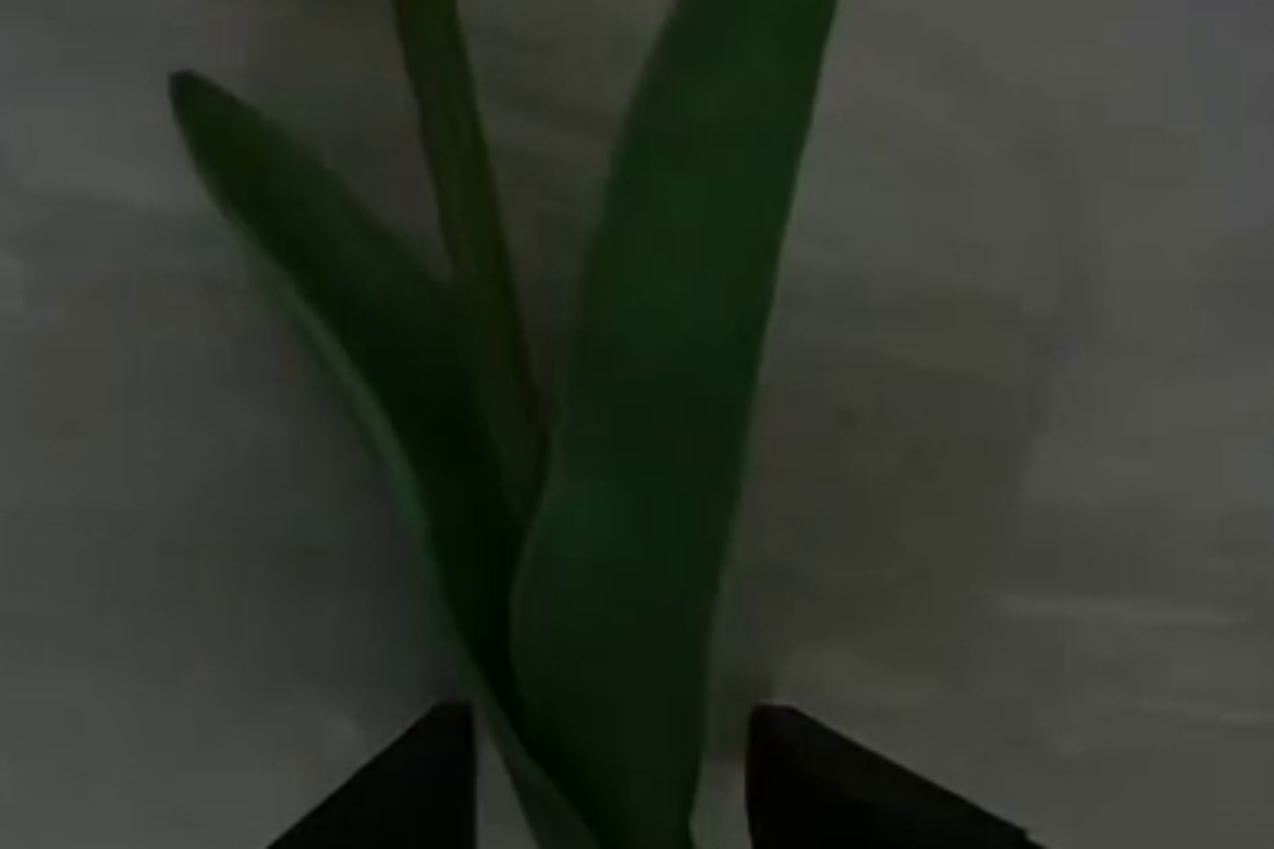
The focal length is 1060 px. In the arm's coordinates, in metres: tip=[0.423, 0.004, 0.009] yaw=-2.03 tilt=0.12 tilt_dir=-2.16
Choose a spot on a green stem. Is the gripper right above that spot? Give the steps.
Green stem: at (612, 622)
Going straight down, the gripper lands at: (610, 738)
Gap right in the picture ≈ -0.001 m
Gap up in the picture ≈ 0.013 m
Picture right, in the arm's axes = (cos(yaw), sin(yaw)) = (cos(-2.03), sin(-2.03)) = (-0.443, -0.896)
Picture up, in the arm's axes = (-sin(yaw), cos(yaw)) = (0.896, -0.443)
Move = gap right × picture right + gap up × picture up = -0.001 × (-0.443, -0.896) + 0.013 × (0.896, -0.443) = (0.012, -0.005) m
Goal = tip + move = (0.423, 0.004) + (0.012, -0.005) = (0.435, -0.001) m
Length of the move = √(0.012² + (-0.005)²) = 0.013 m
Lined up (within 0.02 m)? 0.013 < 0.02, so yes
